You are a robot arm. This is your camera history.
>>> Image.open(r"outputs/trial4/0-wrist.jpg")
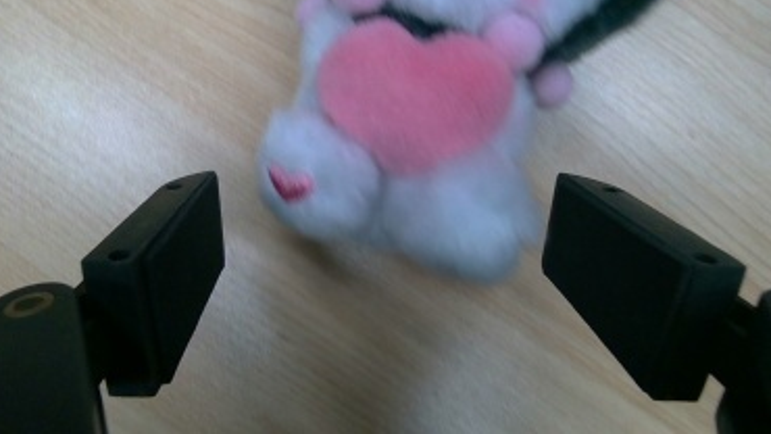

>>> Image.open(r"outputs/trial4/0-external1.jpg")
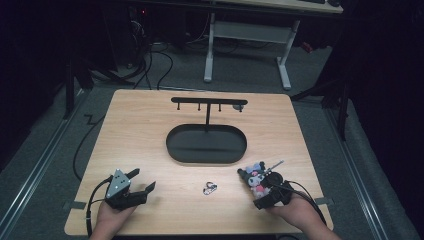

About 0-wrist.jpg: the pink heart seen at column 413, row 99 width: 21 mm
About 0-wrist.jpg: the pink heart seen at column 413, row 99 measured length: 30 mm
